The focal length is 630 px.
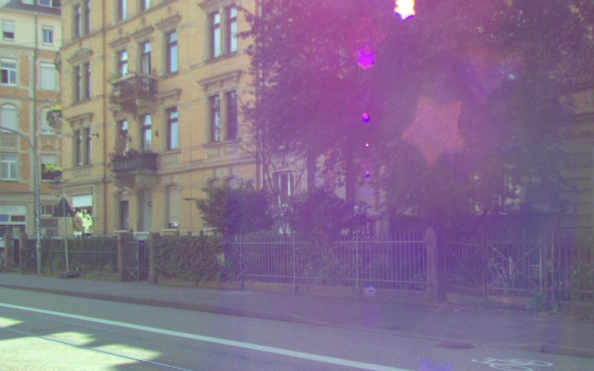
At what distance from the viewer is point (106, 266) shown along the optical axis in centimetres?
2218

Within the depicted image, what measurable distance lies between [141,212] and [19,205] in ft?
84.1

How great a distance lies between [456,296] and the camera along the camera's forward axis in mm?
12184

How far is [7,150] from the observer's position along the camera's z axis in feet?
178

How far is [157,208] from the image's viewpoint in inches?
1249

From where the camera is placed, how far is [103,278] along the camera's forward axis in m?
22.3

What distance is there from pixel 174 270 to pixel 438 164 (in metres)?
10.4

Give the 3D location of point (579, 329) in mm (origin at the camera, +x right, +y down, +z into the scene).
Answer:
(4183, 2068, 8891)

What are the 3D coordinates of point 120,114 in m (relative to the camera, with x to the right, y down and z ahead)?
(-9.15, -3.55, 34.68)

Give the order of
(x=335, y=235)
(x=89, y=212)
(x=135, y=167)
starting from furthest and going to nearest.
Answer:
(x=89, y=212) → (x=135, y=167) → (x=335, y=235)

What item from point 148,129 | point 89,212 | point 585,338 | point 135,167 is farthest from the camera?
point 89,212

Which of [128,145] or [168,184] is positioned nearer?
[168,184]

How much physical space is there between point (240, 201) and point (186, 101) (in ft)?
32.1

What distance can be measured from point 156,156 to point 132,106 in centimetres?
342

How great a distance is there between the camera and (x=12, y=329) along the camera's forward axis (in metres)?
11.0

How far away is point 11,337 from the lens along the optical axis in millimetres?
9948

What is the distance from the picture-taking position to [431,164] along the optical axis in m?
11.2

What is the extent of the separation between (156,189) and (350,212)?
18301 millimetres

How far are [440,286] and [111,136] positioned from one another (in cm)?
2660

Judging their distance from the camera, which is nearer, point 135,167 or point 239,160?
point 239,160

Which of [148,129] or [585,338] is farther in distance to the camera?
[148,129]

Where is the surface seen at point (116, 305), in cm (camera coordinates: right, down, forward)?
(-417, 274, 1511)

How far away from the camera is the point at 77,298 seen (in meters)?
17.4
